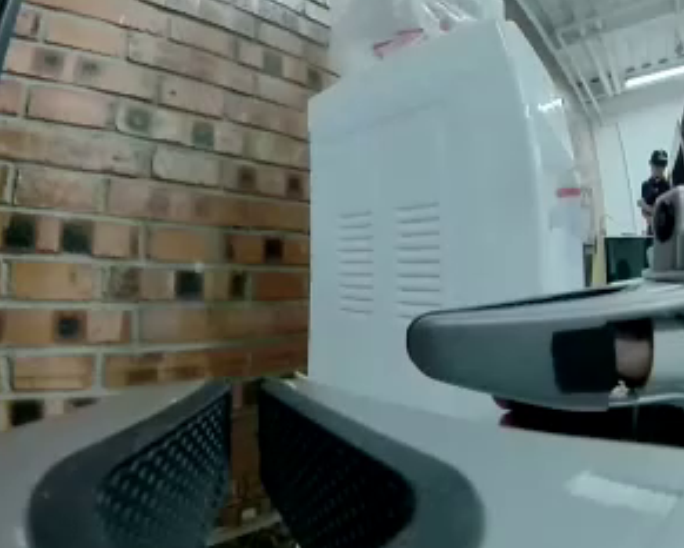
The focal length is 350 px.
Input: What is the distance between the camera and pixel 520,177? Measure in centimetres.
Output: 30.0 cm
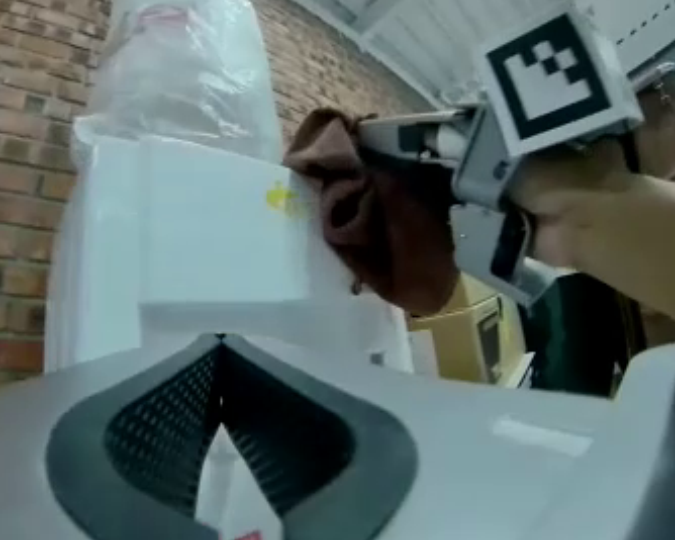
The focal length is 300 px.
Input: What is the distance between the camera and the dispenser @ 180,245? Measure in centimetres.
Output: 14.9 cm
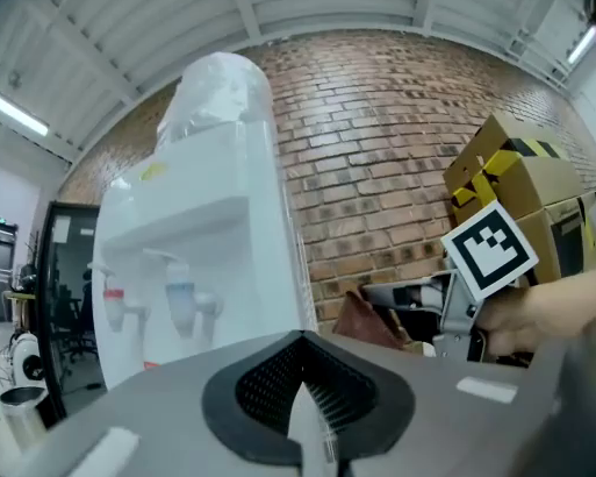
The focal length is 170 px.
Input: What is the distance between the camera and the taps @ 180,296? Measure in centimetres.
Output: 12.0 cm
